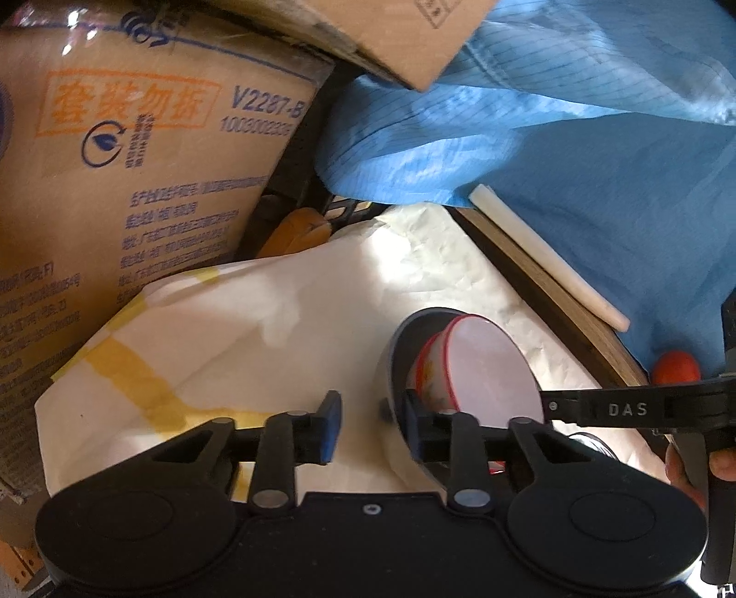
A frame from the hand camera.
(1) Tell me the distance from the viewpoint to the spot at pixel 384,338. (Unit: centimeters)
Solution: Around 23.6 cm
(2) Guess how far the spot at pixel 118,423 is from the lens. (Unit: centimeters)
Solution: Around 9.5 cm
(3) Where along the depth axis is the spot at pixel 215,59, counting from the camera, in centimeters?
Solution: Around 8.2 cm
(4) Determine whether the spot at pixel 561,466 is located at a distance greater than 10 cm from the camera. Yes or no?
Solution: No
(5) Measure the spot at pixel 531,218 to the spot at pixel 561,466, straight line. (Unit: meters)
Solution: Around 0.326 m
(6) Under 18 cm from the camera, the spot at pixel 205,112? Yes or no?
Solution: Yes
